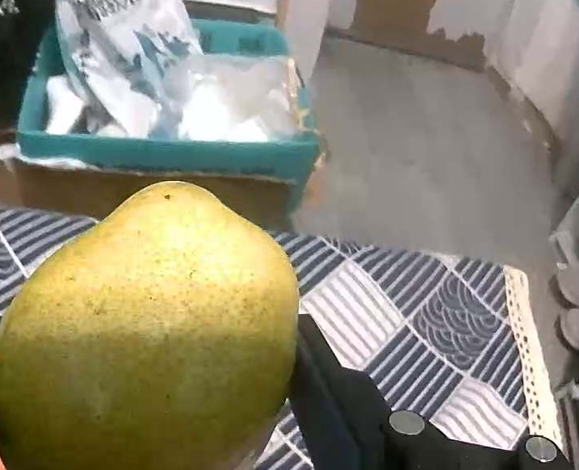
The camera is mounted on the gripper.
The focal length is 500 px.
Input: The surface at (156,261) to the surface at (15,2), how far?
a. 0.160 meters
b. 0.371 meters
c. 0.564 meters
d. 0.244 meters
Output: c. 0.564 meters
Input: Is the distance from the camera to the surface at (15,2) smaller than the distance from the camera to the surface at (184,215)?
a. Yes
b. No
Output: b. No
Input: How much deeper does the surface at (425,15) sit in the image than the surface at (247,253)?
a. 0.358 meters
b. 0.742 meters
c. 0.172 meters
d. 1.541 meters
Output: d. 1.541 meters
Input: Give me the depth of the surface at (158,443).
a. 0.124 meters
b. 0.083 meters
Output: b. 0.083 meters
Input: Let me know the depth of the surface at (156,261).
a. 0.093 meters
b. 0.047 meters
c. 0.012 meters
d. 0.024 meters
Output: a. 0.093 meters
